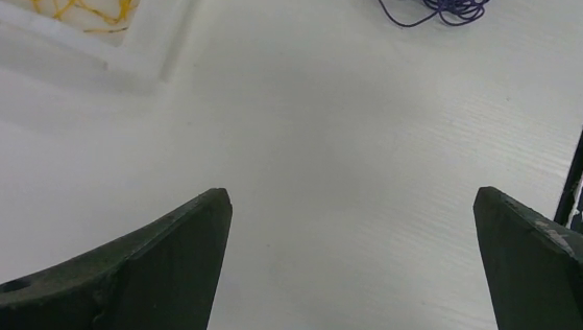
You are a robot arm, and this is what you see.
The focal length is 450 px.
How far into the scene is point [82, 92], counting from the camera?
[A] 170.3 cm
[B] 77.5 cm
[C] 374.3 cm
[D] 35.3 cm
D
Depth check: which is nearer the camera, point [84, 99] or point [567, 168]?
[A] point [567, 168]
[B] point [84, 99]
A
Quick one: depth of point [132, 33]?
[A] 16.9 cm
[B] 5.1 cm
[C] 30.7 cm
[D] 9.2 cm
C
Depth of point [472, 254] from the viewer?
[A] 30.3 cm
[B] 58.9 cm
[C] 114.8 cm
A
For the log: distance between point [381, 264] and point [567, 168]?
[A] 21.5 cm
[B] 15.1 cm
B
